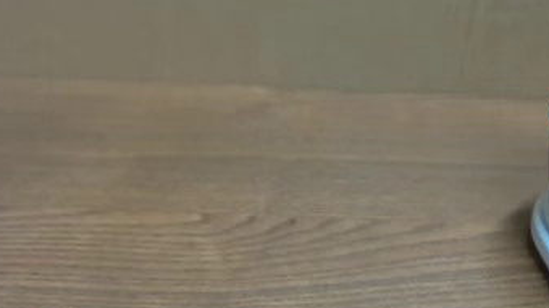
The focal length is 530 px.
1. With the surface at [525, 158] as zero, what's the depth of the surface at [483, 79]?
11.9 centimeters.
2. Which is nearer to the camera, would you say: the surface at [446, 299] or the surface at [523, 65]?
The surface at [446, 299].
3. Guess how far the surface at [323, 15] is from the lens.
57.6 centimeters.
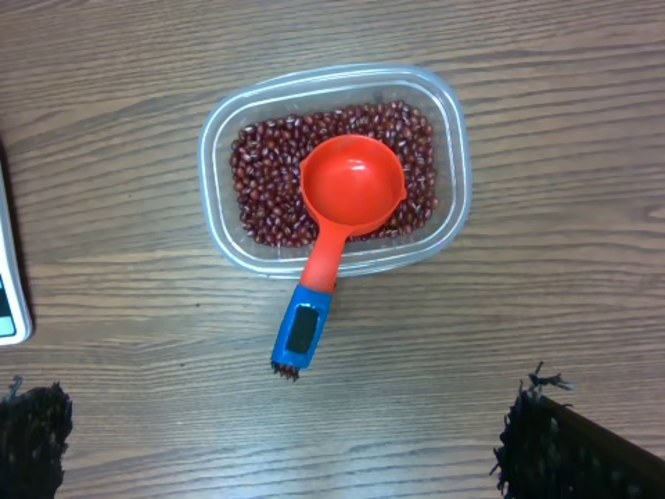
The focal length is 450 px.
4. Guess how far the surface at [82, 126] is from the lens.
34.0 centimeters.
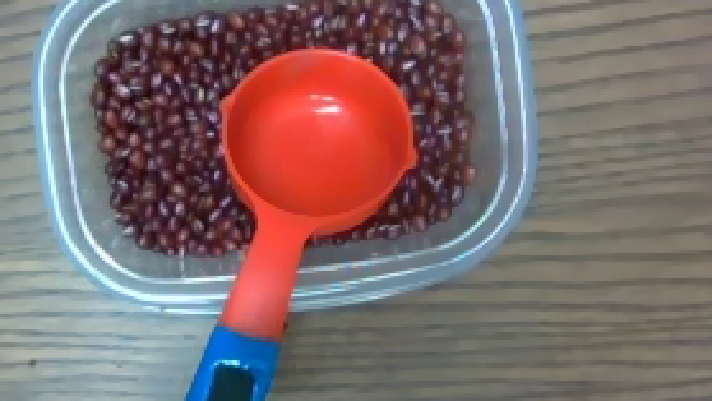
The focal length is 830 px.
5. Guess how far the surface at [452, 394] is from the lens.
34.7 centimeters.
